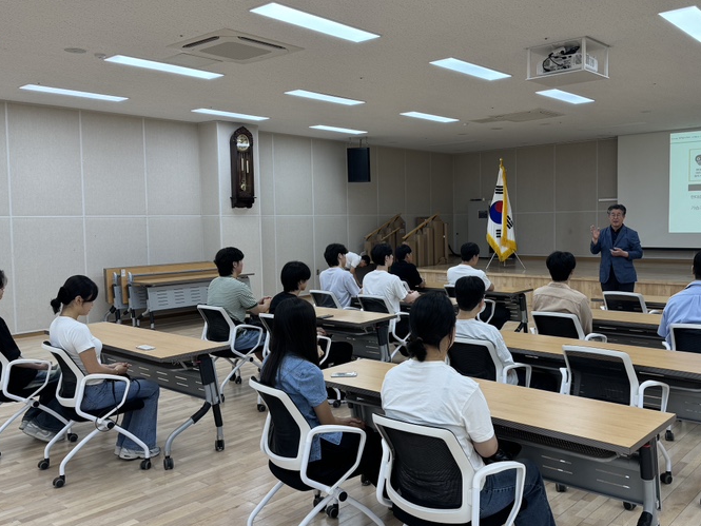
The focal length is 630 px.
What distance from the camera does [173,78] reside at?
6.97 metres

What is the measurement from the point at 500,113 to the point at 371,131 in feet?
8.98

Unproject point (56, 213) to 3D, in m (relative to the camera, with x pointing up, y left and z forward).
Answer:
(0.69, 4.03, 8.94)

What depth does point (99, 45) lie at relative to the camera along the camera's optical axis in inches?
220

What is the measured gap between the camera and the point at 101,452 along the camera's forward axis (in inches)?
167

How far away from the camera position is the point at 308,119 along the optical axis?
9.82 meters

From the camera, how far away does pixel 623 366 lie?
10.1ft

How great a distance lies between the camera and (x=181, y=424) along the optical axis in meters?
4.66

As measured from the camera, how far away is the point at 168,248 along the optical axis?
10146mm

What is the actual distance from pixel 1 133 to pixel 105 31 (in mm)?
4054

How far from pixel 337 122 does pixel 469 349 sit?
7.38 metres

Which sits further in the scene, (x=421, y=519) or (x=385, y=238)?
(x=385, y=238)

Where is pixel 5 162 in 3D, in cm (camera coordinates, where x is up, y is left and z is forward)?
(130, 443, 843)

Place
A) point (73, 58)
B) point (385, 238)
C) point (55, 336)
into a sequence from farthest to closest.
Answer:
point (385, 238) → point (73, 58) → point (55, 336)

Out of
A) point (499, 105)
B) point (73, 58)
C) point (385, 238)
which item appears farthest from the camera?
point (385, 238)

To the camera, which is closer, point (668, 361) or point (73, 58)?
point (668, 361)

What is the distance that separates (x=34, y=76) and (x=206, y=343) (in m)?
4.27

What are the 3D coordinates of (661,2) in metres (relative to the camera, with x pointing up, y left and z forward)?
(1.89, -2.26, 4.37)

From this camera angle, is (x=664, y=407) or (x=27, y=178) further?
(x=27, y=178)

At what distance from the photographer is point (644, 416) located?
2.35 m

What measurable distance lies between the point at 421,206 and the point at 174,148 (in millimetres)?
6305

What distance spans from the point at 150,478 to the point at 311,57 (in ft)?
12.9

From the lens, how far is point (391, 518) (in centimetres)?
314
